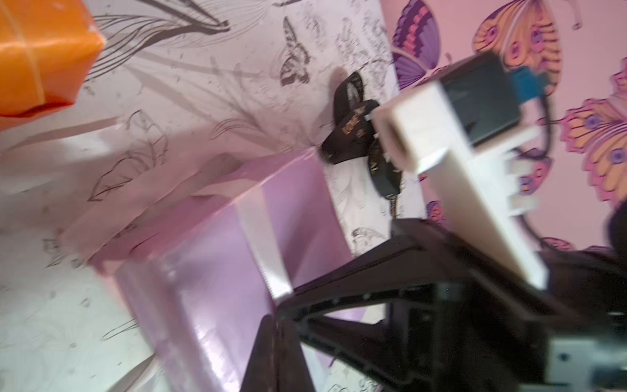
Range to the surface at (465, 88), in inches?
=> That's 4.2 inches.
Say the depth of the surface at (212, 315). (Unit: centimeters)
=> Looks like 11.7 centimeters.
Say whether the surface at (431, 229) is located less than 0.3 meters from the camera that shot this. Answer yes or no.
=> yes
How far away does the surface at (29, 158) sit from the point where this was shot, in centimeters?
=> Looks like 12.2 centimeters.
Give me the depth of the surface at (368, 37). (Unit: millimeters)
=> It's roughly 513 millimeters from the lens.
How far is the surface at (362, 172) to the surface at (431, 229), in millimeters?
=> Around 253 millimeters, point to point.
